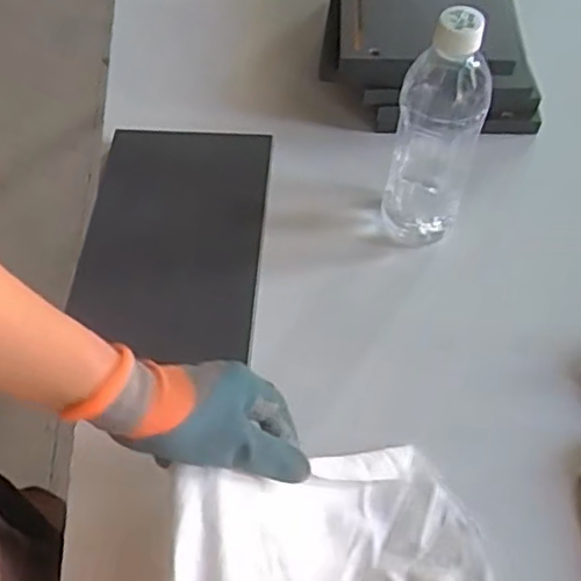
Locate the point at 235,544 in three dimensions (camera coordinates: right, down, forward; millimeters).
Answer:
(-35, 158, 442)

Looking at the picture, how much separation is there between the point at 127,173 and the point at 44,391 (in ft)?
1.030

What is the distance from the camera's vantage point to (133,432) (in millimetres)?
410

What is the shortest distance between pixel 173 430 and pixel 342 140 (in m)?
0.403

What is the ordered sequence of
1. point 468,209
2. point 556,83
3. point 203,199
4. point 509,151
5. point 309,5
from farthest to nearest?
1. point 468,209
2. point 556,83
3. point 309,5
4. point 509,151
5. point 203,199

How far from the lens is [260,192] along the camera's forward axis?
62.6 cm

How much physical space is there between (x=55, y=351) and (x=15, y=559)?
216mm

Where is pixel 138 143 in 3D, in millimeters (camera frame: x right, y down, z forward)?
(-151, -146, 691)

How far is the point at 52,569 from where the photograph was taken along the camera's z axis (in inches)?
20.07

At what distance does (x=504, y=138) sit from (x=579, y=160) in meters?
0.948

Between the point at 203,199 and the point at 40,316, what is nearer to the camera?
the point at 40,316

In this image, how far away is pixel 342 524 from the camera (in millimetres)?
494

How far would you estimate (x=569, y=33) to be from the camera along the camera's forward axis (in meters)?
1.370

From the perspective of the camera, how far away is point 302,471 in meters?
0.466

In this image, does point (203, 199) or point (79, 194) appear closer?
point (203, 199)

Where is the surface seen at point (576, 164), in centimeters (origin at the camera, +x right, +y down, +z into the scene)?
(63.2, -27.9, 156.5)

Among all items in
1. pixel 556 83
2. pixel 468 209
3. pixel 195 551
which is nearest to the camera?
pixel 195 551

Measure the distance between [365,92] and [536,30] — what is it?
87.4 cm

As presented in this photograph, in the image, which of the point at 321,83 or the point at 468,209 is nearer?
the point at 321,83

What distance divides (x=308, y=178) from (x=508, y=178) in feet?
3.584

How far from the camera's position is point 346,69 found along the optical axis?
65.4 centimetres

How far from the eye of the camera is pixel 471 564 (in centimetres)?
49.5

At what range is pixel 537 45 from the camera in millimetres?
1404
